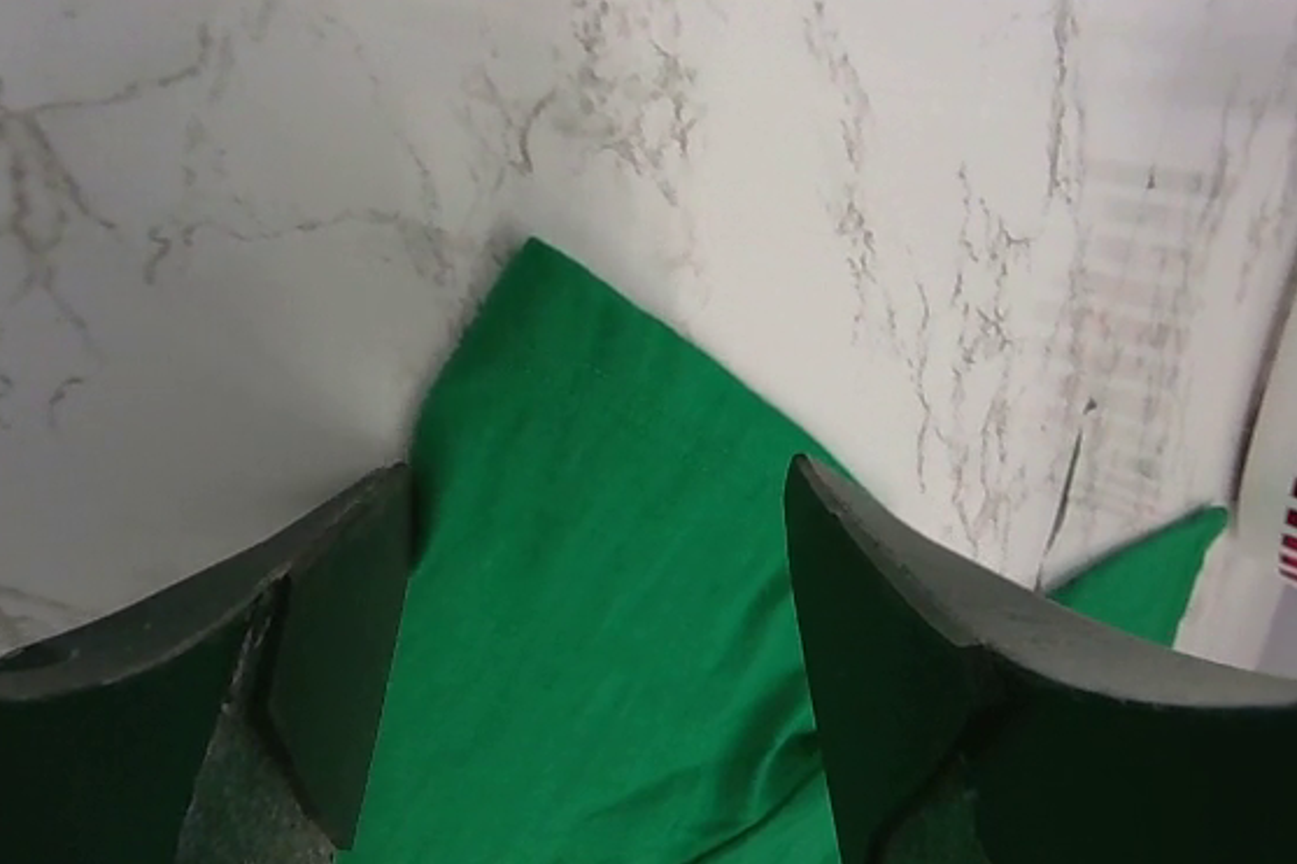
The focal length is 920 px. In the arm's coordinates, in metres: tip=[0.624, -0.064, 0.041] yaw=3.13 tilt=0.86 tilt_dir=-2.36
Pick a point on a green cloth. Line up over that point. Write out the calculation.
Green cloth: at (597, 746)
Spot straight below the gripper: (522, 438)
Gap right in the picture ≈ 0.020 m
Gap up in the picture ≈ -0.081 m
Picture right, in the arm's axes = (cos(yaw), sin(yaw)) = (cos(3.13), sin(3.13)) = (-1.000, 0.012)
Picture up, in the arm's axes = (-sin(yaw), cos(yaw)) = (-0.012, -1.000)
Move = gap right · picture right + gap up · picture up = 0.020 · (-1.000, 0.012) + (-0.081) · (-0.012, -1.000) = (-0.019, 0.081) m
Goal = tip + move = (0.624, -0.064) + (-0.019, 0.081) = (0.605, 0.017) m
Distance to move = √((-0.019)² + 0.081²) = 0.083 m
Lined up to begin with (within 0.02 m)? 0.083 ≥ 0.02, so no
